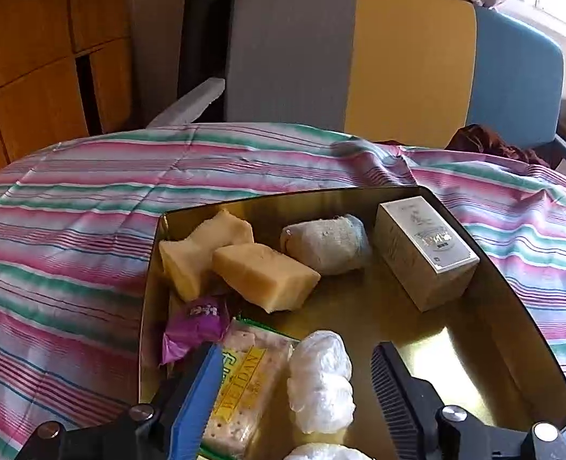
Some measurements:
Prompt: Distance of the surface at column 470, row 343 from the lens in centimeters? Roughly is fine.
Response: about 24 cm

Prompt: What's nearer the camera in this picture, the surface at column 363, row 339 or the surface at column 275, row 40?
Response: the surface at column 363, row 339

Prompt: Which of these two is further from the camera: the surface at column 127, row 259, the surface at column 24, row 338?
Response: the surface at column 127, row 259

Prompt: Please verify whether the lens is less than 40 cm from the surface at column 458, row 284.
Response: yes

